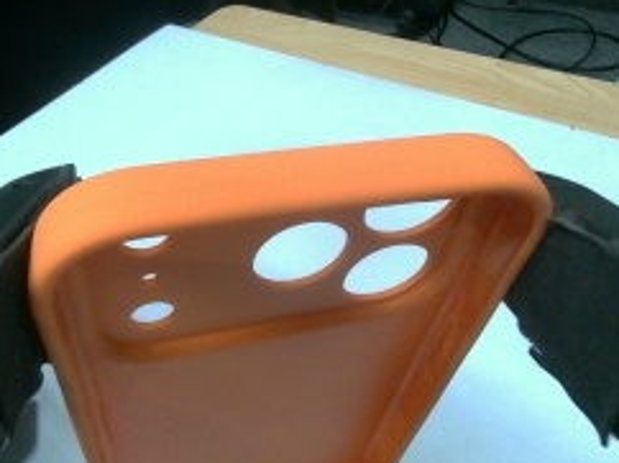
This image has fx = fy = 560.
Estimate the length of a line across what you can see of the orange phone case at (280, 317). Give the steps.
True size ≈ 6.8 cm
Endpoints: (45, 340), (501, 296)
Size in the image = √((501 - 45)² + (340 - 296)²) = 458 px
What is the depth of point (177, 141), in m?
0.444
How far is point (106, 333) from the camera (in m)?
0.085
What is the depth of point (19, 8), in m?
1.103
